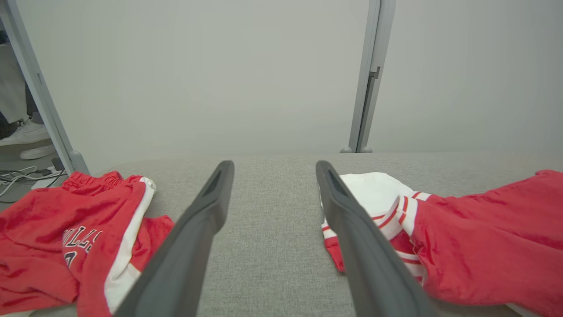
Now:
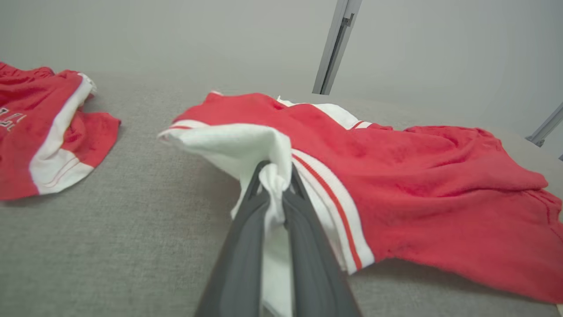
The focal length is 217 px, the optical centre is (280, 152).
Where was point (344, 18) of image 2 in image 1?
[370, 72]
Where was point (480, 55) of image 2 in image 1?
[526, 80]
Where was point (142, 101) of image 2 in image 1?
[195, 193]
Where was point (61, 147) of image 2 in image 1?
[130, 262]
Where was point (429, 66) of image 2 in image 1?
[470, 101]
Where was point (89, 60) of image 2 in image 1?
[146, 143]
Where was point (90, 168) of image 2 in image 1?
hidden
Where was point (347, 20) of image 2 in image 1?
[374, 73]
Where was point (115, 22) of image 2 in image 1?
[167, 109]
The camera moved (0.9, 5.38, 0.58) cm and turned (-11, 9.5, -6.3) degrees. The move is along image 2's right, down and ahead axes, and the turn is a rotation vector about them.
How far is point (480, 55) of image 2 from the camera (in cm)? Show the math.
In image 1: (526, 80)
Lens distortion: too large to triangulate
Estimated depth ≈ 69.7 cm
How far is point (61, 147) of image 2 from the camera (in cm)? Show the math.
In image 1: (130, 262)
Lens distortion: too large to triangulate
Estimated depth ≈ 18.1 cm
